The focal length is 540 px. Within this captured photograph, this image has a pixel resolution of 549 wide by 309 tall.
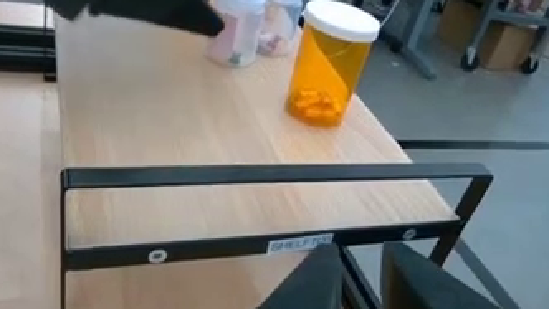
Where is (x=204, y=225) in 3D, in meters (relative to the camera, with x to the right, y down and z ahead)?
(-0.030, 0.031, 0.237)

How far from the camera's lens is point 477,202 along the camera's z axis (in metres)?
0.280

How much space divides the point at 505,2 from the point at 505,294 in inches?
87.55

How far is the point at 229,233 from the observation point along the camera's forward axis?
237mm

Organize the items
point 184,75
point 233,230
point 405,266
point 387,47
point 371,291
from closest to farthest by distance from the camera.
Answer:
point 405,266
point 233,230
point 184,75
point 371,291
point 387,47

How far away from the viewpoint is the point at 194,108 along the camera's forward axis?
0.318 metres

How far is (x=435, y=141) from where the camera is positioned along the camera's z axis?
249.6cm

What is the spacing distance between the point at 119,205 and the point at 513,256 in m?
1.939

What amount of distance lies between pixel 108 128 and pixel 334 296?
22.4 centimetres

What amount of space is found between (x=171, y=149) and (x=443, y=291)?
215 mm

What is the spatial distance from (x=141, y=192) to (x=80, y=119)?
63 mm

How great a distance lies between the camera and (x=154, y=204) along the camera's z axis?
0.241m

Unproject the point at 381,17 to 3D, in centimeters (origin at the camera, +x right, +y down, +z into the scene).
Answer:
(67.0, -85.5, 333.7)

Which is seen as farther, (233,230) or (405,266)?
(233,230)

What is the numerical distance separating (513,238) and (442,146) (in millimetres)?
619

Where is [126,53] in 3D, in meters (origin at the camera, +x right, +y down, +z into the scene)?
(-0.095, -0.065, 0.353)

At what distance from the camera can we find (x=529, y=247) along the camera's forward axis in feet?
6.440

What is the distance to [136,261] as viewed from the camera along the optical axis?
0.728 feet

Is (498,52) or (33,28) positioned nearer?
(33,28)

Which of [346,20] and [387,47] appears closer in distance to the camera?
[346,20]

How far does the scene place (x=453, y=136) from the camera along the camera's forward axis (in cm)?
257.5

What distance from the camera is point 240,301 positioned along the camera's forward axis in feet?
1.292

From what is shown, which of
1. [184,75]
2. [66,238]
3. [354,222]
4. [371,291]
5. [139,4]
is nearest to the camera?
[66,238]
